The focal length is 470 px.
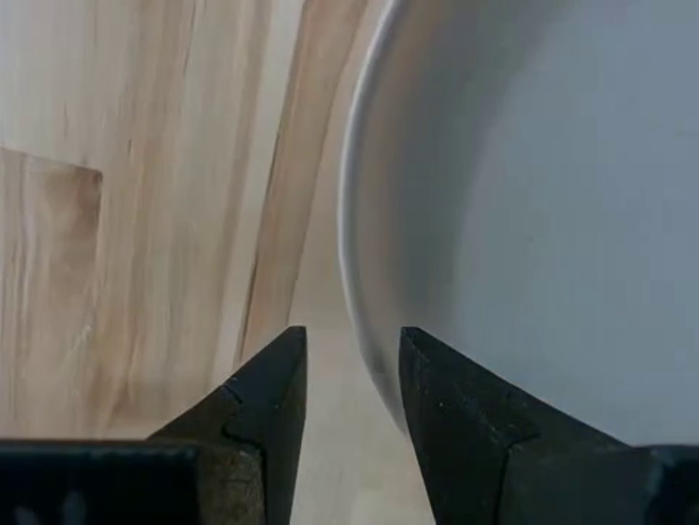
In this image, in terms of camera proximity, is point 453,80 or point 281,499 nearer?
point 281,499

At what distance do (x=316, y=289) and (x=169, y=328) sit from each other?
0.045 m

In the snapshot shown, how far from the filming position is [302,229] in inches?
5.01

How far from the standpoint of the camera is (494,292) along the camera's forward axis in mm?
130

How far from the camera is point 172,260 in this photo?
130 mm

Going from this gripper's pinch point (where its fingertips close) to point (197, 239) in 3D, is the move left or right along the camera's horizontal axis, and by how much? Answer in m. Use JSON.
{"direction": "left", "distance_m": 0.045}

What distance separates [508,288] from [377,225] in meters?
0.039

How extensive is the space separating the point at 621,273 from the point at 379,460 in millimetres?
85

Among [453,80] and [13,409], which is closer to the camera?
[453,80]

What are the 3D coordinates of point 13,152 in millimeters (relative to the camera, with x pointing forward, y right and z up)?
(124, -93, 31)

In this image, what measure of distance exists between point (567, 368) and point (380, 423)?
0.055 m

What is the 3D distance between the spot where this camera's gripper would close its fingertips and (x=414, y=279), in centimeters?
2.9

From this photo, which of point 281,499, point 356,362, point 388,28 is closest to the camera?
point 281,499

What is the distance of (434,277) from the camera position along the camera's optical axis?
129 mm

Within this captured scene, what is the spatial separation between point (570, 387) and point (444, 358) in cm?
6.7

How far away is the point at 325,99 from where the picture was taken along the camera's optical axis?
119 millimetres

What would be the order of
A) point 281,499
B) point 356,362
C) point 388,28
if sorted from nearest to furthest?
point 281,499
point 388,28
point 356,362

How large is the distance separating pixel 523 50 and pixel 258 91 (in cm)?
6.5

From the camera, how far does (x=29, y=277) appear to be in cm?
13.2

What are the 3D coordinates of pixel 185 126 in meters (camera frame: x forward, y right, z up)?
(0.122, -0.043, 0.036)

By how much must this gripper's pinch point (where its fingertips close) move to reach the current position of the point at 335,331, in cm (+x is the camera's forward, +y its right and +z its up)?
(2.4, -0.6, 0.0)

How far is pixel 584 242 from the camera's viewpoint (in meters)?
0.126

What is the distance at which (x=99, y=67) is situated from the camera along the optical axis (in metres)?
0.118

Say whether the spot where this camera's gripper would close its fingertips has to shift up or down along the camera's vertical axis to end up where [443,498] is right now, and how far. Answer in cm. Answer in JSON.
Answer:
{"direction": "down", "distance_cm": 2.0}

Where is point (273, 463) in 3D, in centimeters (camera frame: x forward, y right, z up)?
(6.0, -1.0, -2.6)

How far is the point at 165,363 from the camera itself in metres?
0.137

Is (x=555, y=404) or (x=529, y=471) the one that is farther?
(x=555, y=404)
